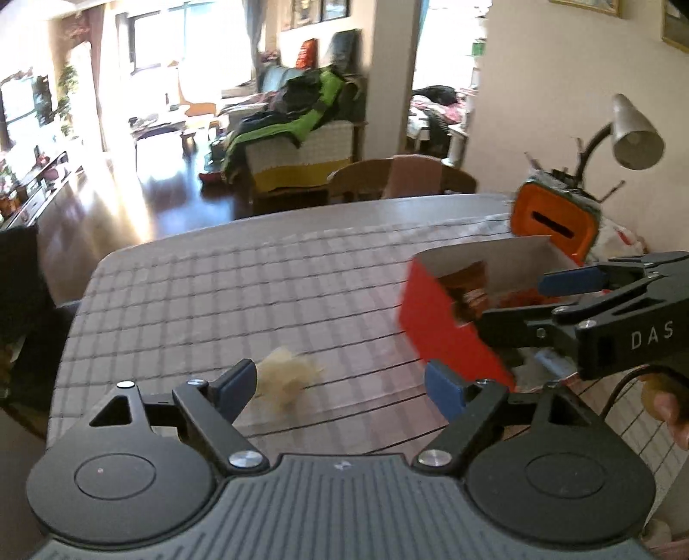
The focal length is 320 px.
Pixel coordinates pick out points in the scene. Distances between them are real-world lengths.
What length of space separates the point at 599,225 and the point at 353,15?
229.7 centimetres

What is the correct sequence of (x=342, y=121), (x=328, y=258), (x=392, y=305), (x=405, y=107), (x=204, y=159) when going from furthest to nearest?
(x=204, y=159) → (x=405, y=107) → (x=342, y=121) → (x=328, y=258) → (x=392, y=305)

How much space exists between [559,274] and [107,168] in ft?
14.521

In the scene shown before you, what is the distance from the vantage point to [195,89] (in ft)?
11.723

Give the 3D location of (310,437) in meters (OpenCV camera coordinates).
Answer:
(-0.033, 0.159, 0.316)

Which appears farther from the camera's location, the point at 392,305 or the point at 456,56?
the point at 456,56

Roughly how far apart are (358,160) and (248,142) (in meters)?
0.798

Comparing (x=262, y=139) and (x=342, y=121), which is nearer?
(x=262, y=139)

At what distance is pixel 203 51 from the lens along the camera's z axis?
10.747 ft

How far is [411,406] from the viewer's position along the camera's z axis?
349 mm

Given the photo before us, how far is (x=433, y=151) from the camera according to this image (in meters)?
3.350

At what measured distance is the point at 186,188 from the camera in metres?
2.566

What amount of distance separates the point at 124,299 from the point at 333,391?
36.8 centimetres

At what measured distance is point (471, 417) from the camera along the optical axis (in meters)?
0.075

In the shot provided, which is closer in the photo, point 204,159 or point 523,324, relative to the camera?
point 523,324

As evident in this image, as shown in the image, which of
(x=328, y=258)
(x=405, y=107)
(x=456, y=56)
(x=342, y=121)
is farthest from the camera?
(x=456, y=56)

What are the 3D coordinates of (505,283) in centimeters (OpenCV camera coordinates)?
(26.9, -0.6, 48.2)

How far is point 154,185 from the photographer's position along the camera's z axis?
2.644 meters

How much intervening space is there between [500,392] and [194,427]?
0.088 meters

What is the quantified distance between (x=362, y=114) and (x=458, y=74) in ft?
6.823

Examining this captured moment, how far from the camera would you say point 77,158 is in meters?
2.742

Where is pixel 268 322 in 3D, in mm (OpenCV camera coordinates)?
(-101, 48, 434)

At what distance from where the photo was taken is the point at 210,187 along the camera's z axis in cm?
255.0
